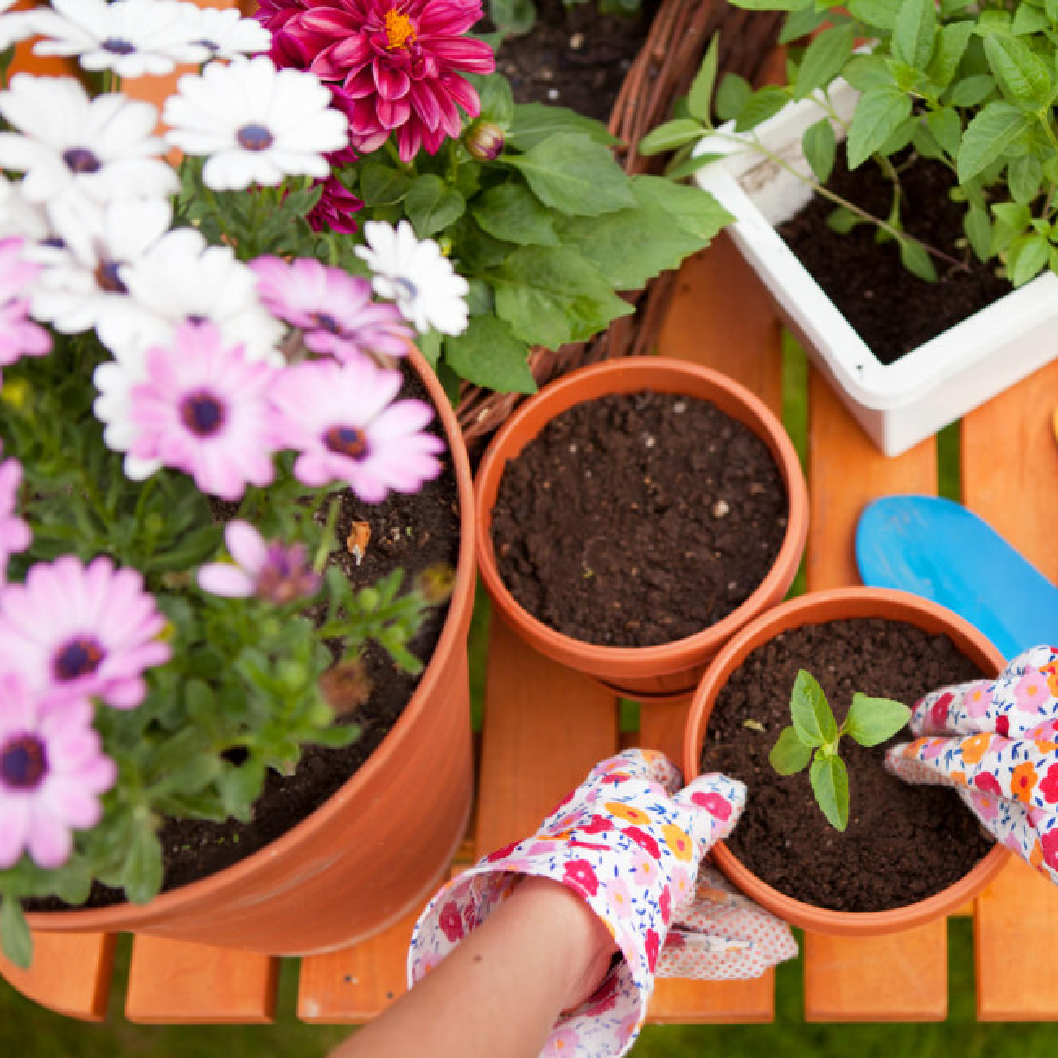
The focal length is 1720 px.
The white rectangular planter box located at column 1023, row 310 is how far from the terracotta flower pot located at column 352, row 829?
A: 355 millimetres
B: 240 millimetres

A

What's the distance between the spot at pixel column 819, row 744 and the blue plastic trowel located at column 967, row 572?
A: 40 millimetres
B: 104 millimetres
C: 64 millimetres
D: 167 millimetres

D

How far does the terracotta flower pot located at column 352, row 829 lie from the point of view of this shot?
A: 611 millimetres
B: 949 millimetres
C: 253 millimetres
D: 393 millimetres

A

The spot at pixel column 34, row 736 to the spot at pixel column 769, row 871, how far?
A: 322 millimetres
B: 1144 millimetres
C: 607 millimetres
D: 2156 millimetres

A

Can you tell how far the spot at pixel column 819, row 744 is from the camera?
A: 242 millimetres
B: 394 millimetres
C: 148 millimetres
D: 642 millimetres

D

Depth estimate for the blue plastic trowel, please.
A: 478 millimetres
B: 778 millimetres

B

